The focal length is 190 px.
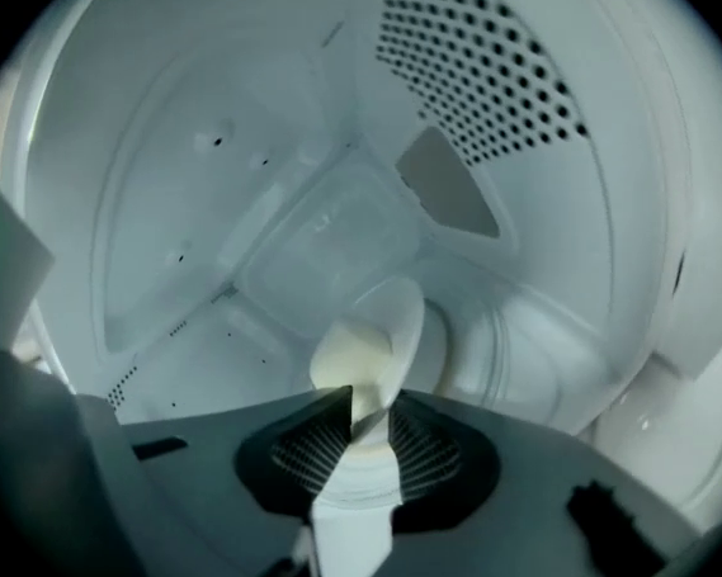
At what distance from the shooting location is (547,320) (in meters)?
0.08

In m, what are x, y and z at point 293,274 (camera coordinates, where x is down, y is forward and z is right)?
(-0.022, 0.289, -0.104)

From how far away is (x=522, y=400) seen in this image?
0.252 ft

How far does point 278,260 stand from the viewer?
10.94 inches

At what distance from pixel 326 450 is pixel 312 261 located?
24.4cm

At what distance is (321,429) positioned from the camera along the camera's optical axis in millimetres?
72

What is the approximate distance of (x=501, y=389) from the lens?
0.290 feet

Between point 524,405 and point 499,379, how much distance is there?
2.1 cm

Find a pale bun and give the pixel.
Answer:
(345, 358)

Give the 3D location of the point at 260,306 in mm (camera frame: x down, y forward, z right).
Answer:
(30, 312, -174)

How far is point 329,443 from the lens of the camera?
75 mm

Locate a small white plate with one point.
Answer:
(402, 327)

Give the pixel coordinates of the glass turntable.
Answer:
[527,350]

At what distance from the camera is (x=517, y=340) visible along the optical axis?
0.10m

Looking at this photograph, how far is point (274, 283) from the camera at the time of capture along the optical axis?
0.29 metres

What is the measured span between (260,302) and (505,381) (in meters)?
0.34
